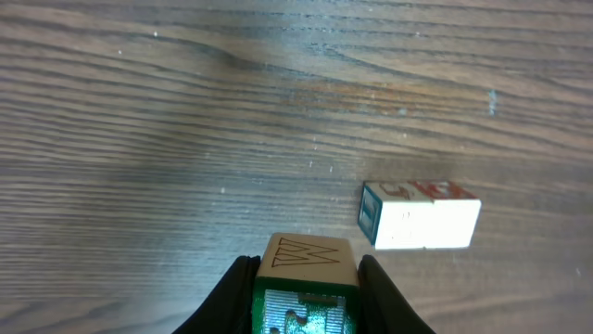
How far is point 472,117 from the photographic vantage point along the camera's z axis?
7.22 inches

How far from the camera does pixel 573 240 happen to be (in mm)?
229

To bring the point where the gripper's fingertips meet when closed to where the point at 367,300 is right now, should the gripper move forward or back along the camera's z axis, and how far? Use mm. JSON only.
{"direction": "back", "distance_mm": 21}

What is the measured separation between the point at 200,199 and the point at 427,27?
159 mm

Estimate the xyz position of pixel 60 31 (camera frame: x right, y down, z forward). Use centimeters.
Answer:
(-11.0, -6.3, 13.8)

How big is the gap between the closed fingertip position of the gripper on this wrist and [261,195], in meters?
0.088

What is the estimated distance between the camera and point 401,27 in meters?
0.161

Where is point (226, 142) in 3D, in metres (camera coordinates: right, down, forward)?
(-0.039, -0.014, 0.166)

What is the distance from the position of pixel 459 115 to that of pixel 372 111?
5.6 cm

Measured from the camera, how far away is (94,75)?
0.146 meters

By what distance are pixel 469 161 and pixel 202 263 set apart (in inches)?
7.17

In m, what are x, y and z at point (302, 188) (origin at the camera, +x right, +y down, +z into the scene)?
(0.003, 0.013, 0.182)

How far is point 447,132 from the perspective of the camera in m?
0.184

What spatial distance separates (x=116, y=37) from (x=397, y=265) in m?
0.215

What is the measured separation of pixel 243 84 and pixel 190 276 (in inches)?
4.81

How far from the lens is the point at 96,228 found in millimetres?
171

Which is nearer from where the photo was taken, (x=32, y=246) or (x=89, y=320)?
(x=32, y=246)

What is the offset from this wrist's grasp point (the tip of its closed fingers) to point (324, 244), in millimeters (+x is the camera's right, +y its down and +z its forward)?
(10, -8, 4)

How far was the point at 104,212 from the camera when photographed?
16.8 cm

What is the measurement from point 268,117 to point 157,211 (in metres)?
0.084

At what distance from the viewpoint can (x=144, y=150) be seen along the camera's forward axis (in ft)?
0.528

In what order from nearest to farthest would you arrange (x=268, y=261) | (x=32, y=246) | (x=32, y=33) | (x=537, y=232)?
(x=268, y=261) < (x=32, y=33) < (x=32, y=246) < (x=537, y=232)

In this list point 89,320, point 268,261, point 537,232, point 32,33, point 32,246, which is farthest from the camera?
point 537,232

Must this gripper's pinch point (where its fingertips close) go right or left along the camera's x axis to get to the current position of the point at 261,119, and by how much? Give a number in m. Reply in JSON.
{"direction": "left", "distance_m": 0.019}

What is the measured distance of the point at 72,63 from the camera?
143 millimetres

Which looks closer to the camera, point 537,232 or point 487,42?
point 487,42

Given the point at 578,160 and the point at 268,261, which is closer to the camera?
the point at 268,261
